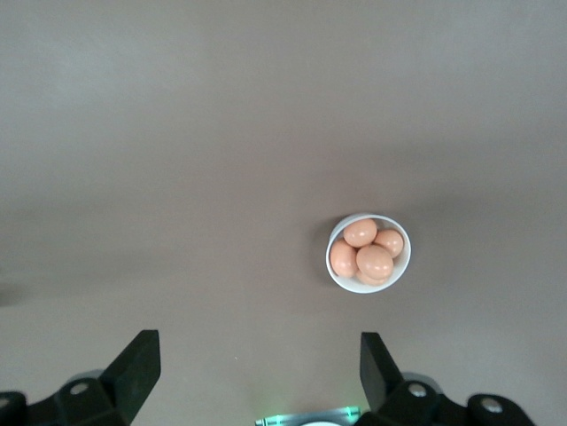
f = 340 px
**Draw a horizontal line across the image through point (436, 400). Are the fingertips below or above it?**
above

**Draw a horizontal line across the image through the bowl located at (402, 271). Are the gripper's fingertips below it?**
yes

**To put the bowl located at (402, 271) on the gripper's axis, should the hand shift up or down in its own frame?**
down

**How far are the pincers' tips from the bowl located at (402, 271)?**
14.7 in

